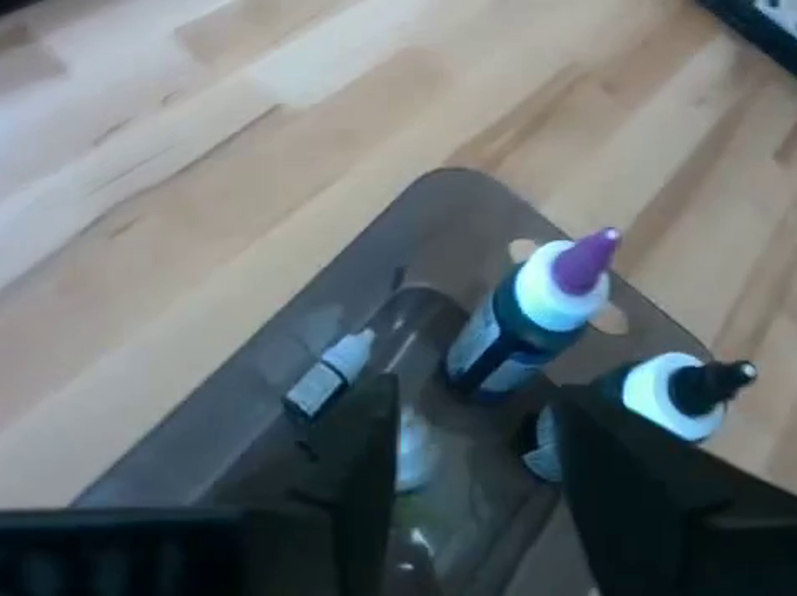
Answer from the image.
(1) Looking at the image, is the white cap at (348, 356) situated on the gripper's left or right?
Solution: left
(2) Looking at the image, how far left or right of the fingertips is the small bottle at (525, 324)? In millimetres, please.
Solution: right 23 millimetres
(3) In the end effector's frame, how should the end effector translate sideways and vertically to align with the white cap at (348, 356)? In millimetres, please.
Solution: left 48 millimetres and down 49 millimetres
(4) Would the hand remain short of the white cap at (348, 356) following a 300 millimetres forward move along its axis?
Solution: no
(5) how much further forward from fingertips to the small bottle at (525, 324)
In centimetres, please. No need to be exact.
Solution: 8 centimetres
